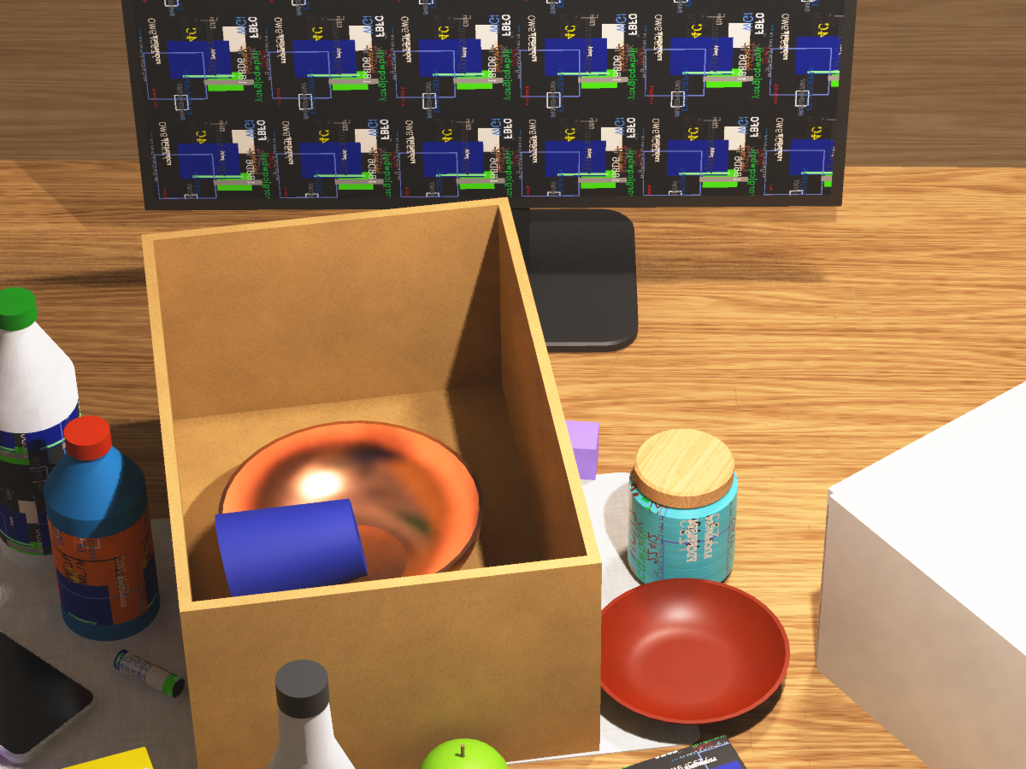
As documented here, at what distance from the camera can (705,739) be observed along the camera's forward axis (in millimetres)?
1973

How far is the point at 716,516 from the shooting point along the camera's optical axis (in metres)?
2.028

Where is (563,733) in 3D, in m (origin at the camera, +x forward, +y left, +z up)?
(1.949, -0.032, -0.226)

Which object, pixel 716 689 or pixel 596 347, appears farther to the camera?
pixel 596 347

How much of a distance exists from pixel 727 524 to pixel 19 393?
48.4 centimetres

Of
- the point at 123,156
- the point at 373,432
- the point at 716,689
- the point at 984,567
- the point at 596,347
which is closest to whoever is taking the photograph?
the point at 984,567

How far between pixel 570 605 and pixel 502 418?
359 mm

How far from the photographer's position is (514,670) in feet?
6.246

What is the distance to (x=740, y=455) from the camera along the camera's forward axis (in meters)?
2.185

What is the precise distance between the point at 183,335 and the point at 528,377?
26.9cm

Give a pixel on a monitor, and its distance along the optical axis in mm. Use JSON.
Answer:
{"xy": [498, 119], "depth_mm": 2232}

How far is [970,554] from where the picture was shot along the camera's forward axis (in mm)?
1875

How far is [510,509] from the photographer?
213.7 centimetres

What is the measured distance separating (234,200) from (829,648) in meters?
0.599

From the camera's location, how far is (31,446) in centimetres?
202.5

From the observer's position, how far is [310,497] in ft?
6.985

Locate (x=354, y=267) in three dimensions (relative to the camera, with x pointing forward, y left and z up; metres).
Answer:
(2.150, 0.113, 0.083)

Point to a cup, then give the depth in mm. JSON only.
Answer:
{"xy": [290, 547], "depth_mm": 1945}
